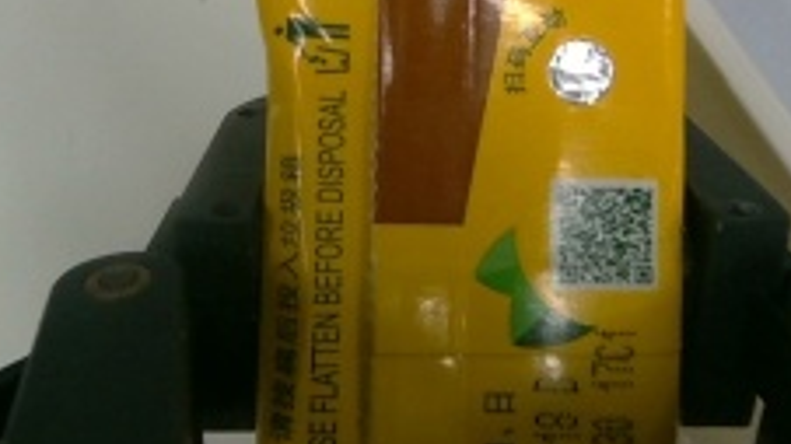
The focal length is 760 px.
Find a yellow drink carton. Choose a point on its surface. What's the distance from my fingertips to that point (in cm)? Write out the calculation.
Where the fingertips would meet: pixel (464, 173), depth ~ 11.2 cm
Yellow drink carton: pixel (470, 235), depth ~ 7.5 cm
Ahead = object depth - fingertip depth = 7.5 - 11.2 = -3.7 cm
Right of the fingertips ~ -0.2 cm
Down from the fingertips ~ 0.4 cm
Straight-line distance = sqrt(ahead**2 + right**2 + down**2) = sqrt((-3.7)**2 + (-0.2)**2 + 0.4**2) = 3.7 cm
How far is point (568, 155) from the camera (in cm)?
7.6
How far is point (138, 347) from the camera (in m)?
0.062
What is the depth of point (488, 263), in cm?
7.5
